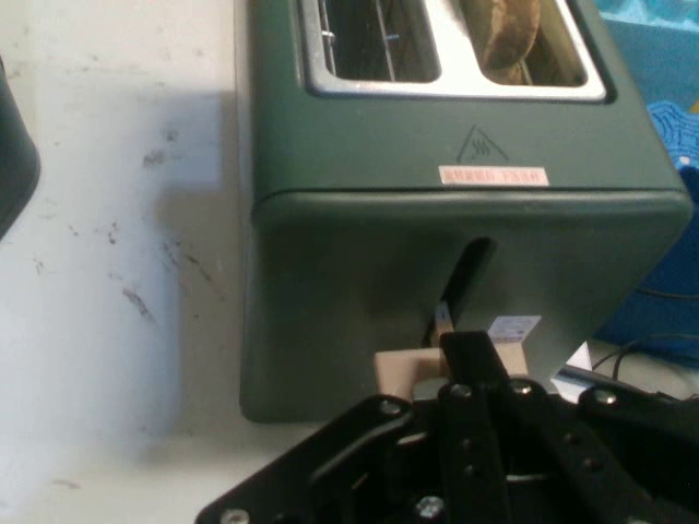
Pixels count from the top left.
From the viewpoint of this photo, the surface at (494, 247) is 8in away.
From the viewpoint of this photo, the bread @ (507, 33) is 8in away.
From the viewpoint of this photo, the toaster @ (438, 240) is 7in away.
